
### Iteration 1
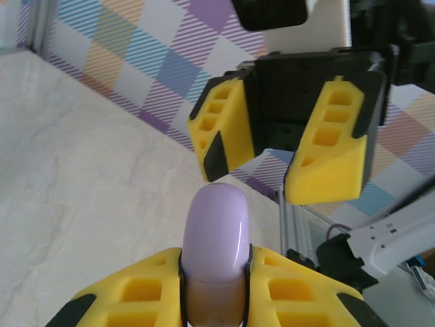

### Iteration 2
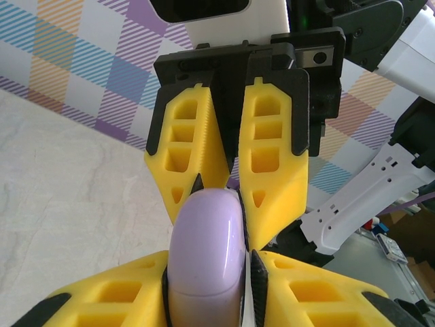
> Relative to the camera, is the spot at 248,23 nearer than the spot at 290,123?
no
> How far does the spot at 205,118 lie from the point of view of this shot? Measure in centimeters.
11.1 cm
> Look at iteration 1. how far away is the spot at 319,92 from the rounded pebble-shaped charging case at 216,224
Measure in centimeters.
12.6 cm
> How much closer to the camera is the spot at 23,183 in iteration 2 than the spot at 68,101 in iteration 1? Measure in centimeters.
11.0 cm
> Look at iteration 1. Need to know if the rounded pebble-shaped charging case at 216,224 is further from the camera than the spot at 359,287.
no
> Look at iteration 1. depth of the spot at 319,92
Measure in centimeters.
16.4 cm
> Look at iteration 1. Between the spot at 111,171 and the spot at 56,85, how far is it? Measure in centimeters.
25.6 cm
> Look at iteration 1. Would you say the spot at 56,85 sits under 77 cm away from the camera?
yes
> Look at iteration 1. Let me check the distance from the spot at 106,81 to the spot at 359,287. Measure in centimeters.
70.5 cm
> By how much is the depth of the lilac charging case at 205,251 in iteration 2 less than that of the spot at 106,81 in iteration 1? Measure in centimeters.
62.6 cm
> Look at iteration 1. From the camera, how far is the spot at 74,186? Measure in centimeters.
41.5 cm
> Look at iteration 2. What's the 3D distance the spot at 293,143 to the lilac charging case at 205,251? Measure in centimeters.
5.1 cm
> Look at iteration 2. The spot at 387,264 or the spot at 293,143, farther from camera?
the spot at 387,264
